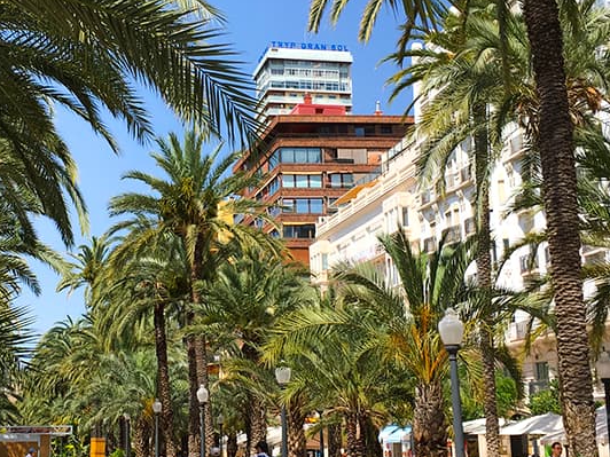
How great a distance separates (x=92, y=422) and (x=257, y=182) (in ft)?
114

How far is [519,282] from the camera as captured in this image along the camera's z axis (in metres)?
49.9

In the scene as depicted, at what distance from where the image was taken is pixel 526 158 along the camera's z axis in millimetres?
27386

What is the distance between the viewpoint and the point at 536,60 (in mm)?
14847

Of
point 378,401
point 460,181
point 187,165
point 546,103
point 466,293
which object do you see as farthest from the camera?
point 460,181

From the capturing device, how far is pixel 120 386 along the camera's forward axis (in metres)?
53.2

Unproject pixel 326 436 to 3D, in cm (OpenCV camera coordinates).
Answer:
(128, 1317, 6138)

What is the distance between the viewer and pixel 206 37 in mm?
8145

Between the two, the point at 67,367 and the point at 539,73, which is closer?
the point at 539,73

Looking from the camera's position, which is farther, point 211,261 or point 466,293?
point 211,261

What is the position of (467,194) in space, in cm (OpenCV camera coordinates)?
(928, -200, 5671)

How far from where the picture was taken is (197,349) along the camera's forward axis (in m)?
34.4

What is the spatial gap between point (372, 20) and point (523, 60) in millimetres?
4030

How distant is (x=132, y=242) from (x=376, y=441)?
441 inches

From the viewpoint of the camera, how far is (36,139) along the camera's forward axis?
1728cm

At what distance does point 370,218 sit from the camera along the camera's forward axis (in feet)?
225

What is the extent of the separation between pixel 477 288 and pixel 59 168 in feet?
30.3

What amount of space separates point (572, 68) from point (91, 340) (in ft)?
125

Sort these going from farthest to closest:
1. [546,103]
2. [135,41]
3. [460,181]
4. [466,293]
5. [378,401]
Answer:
[460,181]
[378,401]
[466,293]
[546,103]
[135,41]

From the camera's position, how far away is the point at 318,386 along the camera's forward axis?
23.0m

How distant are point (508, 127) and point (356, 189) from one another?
2803 centimetres

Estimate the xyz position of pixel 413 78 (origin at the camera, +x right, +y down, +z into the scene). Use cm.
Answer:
(311, -436, 2828)
